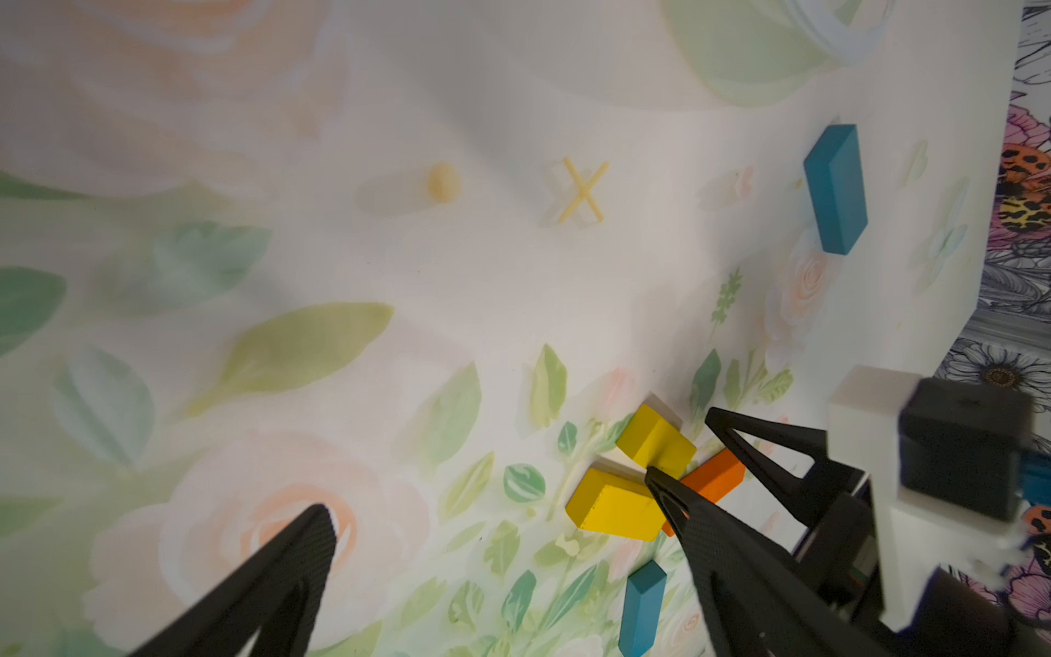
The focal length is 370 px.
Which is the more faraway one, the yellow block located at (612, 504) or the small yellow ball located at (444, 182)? The yellow block
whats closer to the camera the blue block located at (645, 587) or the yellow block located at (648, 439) The yellow block
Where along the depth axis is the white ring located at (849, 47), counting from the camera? 21.8 cm
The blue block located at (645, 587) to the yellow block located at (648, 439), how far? 14.5 cm
